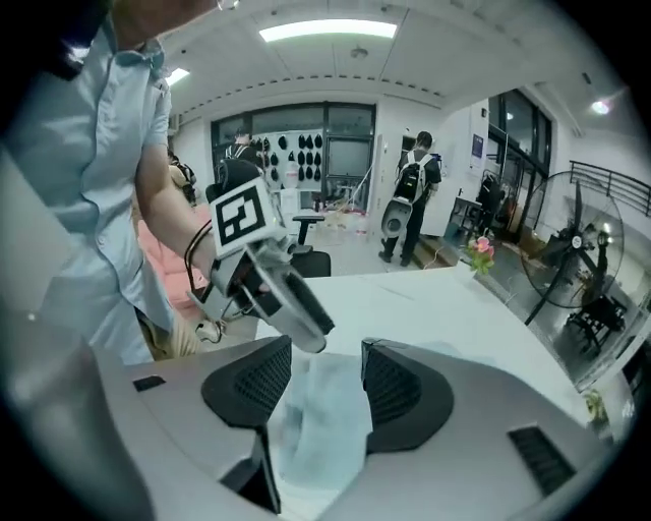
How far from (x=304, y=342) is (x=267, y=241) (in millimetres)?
117

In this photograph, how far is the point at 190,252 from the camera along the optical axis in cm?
15.6

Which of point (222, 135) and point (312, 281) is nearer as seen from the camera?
point (312, 281)

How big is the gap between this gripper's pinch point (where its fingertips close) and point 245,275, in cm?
9.9

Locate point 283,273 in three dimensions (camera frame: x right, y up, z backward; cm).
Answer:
(-5.2, -1.1, -18.1)

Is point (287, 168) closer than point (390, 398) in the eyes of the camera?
No

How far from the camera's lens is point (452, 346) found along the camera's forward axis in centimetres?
23.2

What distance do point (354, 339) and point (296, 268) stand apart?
0.811 metres

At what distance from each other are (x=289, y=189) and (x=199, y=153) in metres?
2.494

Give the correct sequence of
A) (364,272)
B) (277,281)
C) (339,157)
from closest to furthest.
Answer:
(277,281) → (364,272) → (339,157)

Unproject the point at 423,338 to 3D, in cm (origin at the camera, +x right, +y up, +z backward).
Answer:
(19.1, -14.6, -25.6)

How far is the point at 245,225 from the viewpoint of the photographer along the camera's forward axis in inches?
5.33

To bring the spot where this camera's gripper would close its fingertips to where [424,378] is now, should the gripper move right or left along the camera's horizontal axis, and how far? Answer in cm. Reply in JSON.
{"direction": "right", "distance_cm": 5.1}

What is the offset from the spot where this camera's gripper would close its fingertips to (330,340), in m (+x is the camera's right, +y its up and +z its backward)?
(0.014, -0.082, -0.149)

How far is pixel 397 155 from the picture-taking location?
1959 millimetres

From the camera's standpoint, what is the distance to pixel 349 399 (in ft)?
0.558

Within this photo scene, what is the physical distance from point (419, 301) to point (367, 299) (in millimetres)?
136

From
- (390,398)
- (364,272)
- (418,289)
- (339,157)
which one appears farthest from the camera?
(339,157)

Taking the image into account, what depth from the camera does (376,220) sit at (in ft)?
8.149

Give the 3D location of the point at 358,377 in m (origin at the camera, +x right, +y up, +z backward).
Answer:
(0.048, -0.170, -0.199)

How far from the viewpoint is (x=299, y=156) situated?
8.987ft

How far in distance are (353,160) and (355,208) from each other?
965mm

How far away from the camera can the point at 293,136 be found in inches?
100.57

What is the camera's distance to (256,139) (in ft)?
8.548

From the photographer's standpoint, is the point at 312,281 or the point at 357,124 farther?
the point at 357,124

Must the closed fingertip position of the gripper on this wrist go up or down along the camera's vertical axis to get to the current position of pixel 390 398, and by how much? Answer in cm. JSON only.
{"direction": "down", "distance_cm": 2.5}

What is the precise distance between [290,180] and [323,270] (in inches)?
85.88
